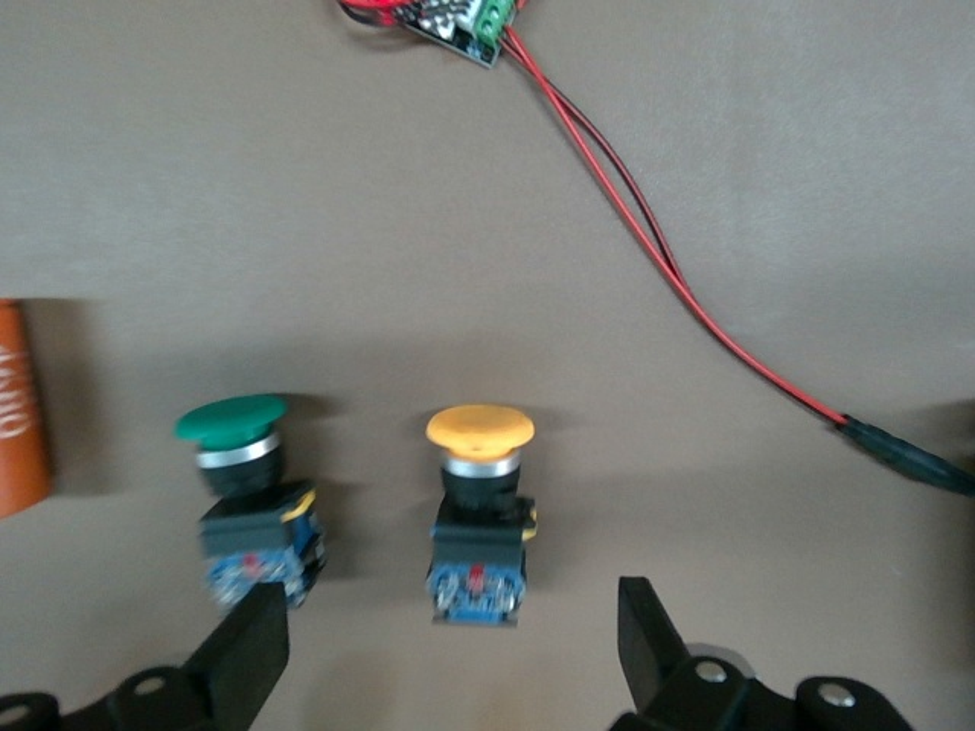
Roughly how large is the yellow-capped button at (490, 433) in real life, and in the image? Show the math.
Physical size ≈ 3.7 cm
Endpoints: (427, 433), (533, 433)
Size in pixels = 533 - 427 = 106 px
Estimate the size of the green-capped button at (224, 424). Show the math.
Physical size ≈ 3.7 cm
Endpoints: (176, 435), (283, 413)
Size in pixels = √((283 - 176)² + (435 - 413)²) = 109 px
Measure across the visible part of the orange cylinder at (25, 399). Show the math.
Physical size ≈ 6.8 cm
Endpoints: (25, 334), (25, 507)
Size in pixels = 507 - 334 = 173 px
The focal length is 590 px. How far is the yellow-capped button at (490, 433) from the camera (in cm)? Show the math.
Distance from the camera = focal length · physical size / size in pixels = 590 · 3.7 / 106 = 20.6 cm
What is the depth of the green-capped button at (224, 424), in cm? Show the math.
Distance from the camera = focal length · physical size / size in pixels = 590 · 3.7 / 109 = 20.0 cm
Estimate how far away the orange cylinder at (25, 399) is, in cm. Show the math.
Distance from the camera = focal length · physical size / size in pixels = 590 · 6.8 / 173 = 23.2 cm
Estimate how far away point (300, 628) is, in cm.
25.3
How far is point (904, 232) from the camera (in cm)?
21.7
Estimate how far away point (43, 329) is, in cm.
23.4
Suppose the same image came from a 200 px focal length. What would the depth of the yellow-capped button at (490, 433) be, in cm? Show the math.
Distance from the camera = focal length · physical size / size in pixels = 200 · 3.7 / 106 = 7.0 cm
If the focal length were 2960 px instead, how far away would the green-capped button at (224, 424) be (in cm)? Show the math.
Distance from the camera = focal length · physical size / size in pixels = 2960 · 3.7 / 109 = 100.5 cm
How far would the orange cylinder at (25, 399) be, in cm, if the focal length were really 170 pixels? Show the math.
Distance from the camera = focal length · physical size / size in pixels = 170 · 6.8 / 173 = 6.7 cm
